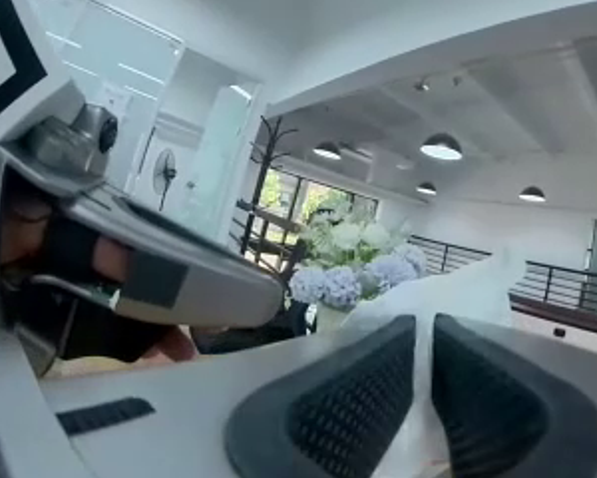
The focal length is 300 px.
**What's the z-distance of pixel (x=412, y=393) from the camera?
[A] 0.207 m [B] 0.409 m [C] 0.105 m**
[C]

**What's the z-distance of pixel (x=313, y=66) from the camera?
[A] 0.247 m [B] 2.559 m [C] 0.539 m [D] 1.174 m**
[B]

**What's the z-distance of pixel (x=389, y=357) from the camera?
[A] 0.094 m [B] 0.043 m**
[A]

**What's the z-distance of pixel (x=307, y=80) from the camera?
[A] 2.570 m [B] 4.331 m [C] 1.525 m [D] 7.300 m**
[A]

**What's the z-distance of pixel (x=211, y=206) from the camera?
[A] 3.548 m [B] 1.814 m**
[A]

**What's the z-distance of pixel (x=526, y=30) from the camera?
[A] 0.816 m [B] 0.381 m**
[A]

